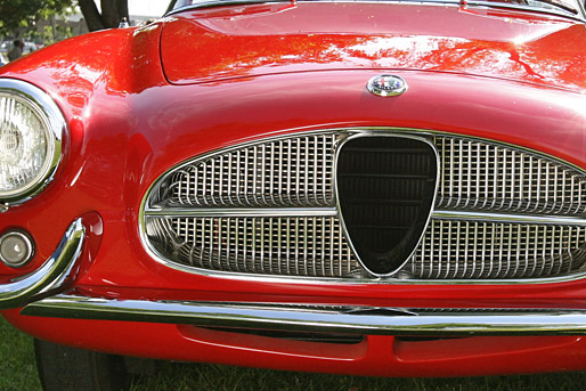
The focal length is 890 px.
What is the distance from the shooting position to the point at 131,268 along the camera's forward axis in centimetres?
215

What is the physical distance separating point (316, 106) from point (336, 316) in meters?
0.49

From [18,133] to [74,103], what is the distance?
0.15m

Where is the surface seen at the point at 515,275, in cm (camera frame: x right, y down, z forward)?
(53, 19, 213)

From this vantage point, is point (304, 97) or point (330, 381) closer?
point (304, 97)

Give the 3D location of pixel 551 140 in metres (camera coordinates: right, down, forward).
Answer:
(0.61, -0.13, 2.07)

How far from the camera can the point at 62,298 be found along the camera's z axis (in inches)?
84.1

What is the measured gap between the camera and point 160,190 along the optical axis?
7.15ft

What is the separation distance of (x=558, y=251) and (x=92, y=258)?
1116mm

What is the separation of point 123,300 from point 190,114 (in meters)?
0.46

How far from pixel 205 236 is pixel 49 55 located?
822 millimetres

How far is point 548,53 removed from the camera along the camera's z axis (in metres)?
2.53

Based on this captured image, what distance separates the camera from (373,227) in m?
2.21

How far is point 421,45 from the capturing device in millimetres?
2461

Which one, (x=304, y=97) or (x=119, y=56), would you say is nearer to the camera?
(x=304, y=97)

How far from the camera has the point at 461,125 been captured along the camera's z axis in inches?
81.2

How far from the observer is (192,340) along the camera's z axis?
2175 millimetres

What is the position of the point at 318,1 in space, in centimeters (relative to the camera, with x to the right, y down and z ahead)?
(9, -69, 314)

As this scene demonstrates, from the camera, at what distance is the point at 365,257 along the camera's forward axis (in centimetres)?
220

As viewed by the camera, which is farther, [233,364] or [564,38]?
[564,38]

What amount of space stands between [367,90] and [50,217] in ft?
2.69
